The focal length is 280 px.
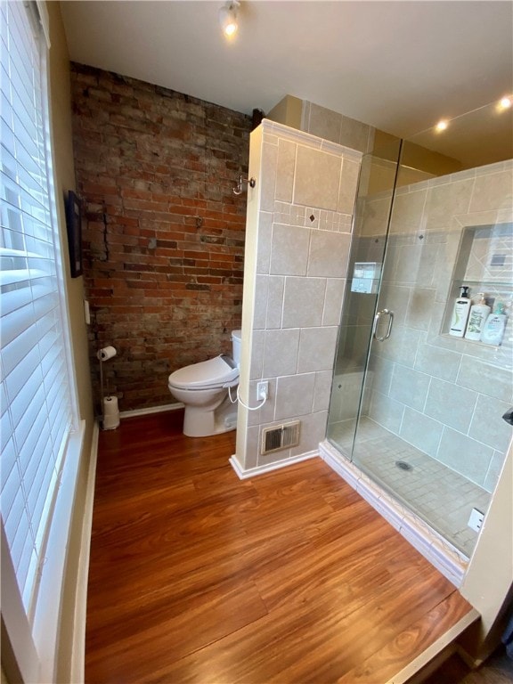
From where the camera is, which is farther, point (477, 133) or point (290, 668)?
point (477, 133)

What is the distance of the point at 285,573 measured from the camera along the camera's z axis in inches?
47.0

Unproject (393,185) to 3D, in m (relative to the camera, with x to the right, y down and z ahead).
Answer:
(0.96, -1.09, 1.94)

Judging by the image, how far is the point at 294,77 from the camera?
5.74ft

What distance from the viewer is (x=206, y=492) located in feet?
5.20

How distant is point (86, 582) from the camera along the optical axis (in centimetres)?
110

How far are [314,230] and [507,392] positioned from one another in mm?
1461

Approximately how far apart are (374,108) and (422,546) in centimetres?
276

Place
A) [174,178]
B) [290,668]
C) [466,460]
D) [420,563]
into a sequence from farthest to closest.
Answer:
[174,178] > [466,460] > [420,563] > [290,668]

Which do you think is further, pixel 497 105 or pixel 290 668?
pixel 497 105

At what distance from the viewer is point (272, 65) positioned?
65.1 inches

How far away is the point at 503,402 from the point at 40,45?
2728mm

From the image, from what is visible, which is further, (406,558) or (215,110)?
(215,110)

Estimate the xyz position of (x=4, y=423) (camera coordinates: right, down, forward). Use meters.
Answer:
(-0.53, 0.17, 0.58)

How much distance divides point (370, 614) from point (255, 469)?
0.84 meters

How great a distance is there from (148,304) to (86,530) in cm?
151

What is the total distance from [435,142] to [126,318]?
2.71 meters

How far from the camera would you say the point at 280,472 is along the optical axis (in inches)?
69.8

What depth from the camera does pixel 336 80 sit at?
1.75 meters

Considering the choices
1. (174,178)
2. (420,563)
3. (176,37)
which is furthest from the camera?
(174,178)

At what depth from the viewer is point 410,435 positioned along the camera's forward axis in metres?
2.09

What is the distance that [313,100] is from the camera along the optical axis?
196 centimetres

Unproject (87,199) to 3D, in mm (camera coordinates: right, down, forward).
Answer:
(-1165, -981, 1914)
